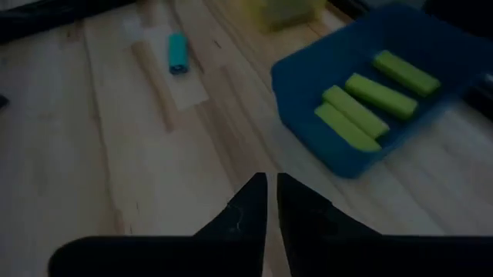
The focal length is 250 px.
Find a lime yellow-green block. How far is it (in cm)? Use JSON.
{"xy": [411, 77], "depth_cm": 28.1}
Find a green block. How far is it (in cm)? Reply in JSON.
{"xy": [372, 125], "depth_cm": 25.2}
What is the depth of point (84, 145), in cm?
29.5
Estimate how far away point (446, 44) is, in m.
0.255
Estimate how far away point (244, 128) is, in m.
0.286
